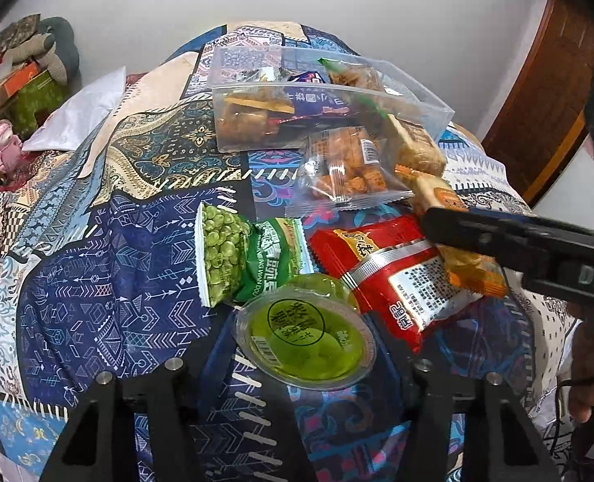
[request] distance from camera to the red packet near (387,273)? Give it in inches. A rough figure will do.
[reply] It's roughly 5 inches from the lens.
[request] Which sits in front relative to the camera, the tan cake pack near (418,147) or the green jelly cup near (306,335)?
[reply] The nearer one is the green jelly cup.
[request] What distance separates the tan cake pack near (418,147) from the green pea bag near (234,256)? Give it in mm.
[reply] About 152 millimeters, straight-line.
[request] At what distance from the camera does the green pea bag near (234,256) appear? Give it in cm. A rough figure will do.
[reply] The green pea bag near (234,256) sits about 12 centimeters away.
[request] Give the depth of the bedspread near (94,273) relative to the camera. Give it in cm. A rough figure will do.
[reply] It's about 14 centimeters away.
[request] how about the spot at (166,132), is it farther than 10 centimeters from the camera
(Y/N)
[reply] Y
